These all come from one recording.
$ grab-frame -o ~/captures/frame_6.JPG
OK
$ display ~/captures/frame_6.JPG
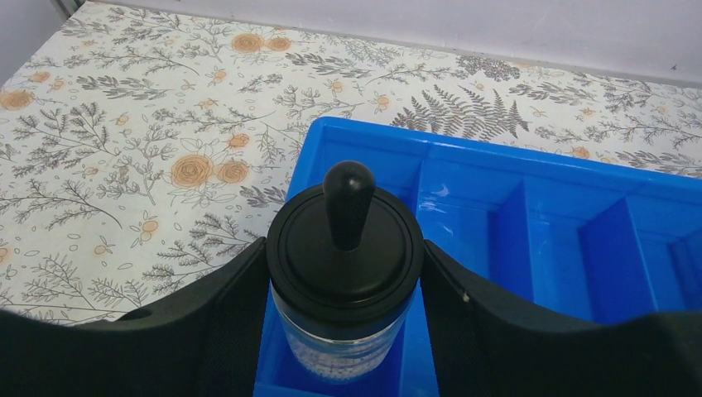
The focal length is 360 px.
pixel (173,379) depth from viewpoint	2.5 inches
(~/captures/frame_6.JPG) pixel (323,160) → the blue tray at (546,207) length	7.8 inches
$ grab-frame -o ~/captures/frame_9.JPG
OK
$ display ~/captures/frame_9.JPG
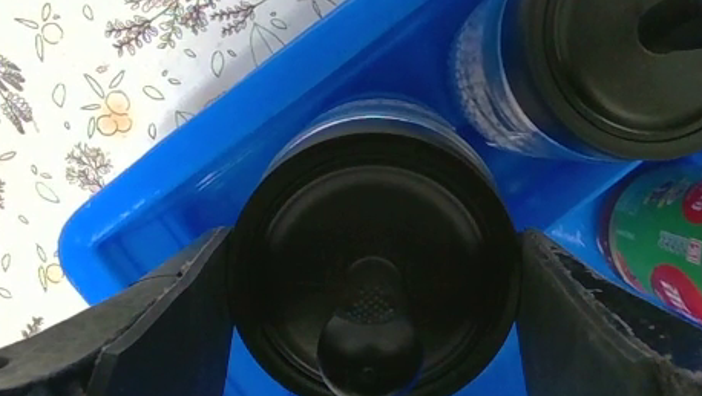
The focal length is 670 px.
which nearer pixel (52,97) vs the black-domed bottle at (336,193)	the black-domed bottle at (336,193)
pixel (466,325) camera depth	5.3 inches
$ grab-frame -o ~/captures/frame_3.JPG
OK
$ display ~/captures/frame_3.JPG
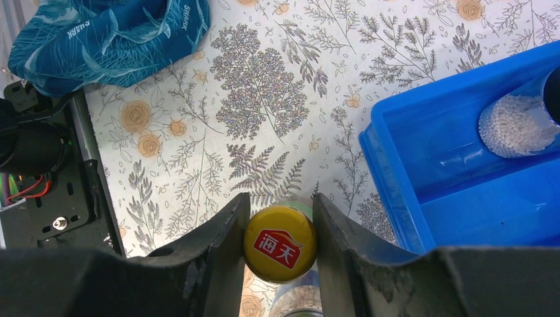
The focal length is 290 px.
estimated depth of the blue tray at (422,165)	11.9 inches
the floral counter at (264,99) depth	13.0 inches
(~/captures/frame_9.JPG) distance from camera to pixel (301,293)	5.3 inches
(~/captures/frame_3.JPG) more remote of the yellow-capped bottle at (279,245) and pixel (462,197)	pixel (462,197)
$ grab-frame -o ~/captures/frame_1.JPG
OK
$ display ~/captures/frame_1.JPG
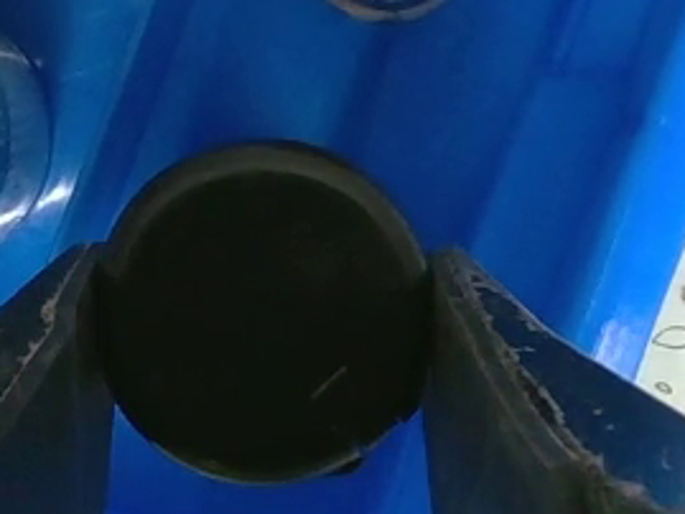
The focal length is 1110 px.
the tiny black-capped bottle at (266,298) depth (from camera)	5.1 inches
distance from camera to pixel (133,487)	9.9 inches
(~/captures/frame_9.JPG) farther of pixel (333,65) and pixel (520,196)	pixel (520,196)
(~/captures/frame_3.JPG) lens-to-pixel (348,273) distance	2.5 inches
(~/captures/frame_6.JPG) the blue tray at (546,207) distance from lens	12.2 inches
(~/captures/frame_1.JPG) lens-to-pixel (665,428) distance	3.4 inches
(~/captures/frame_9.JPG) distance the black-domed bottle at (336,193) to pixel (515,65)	2.4 inches
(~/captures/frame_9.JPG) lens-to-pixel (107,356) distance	3.1 inches
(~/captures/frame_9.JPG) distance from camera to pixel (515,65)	6.4 inches
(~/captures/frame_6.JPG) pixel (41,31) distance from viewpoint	18.1 inches
